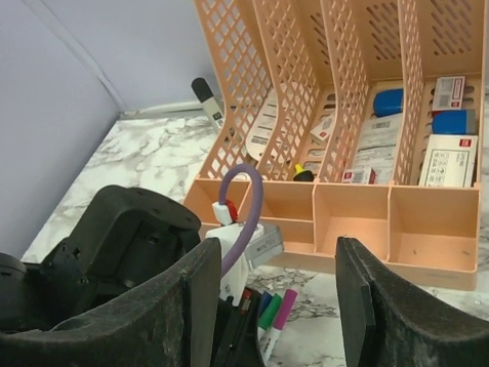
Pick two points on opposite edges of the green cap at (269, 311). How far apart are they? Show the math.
Real size ≈ 4.0 cm
Endpoints: (262, 328), (278, 295)
Size in the image = sqrt((278 - 262)^2 + (328 - 295)^2) = 37 px
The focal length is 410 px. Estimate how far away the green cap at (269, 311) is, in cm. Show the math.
Depth = focal length * real size / size in the image = 410 * 4.0 / 37 = 44.3 cm
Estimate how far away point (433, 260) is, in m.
0.431
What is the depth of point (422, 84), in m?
0.568
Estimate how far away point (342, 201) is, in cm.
44.3
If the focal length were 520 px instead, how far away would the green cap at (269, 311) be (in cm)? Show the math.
Depth = focal length * real size / size in the image = 520 * 4.0 / 37 = 56.2 cm
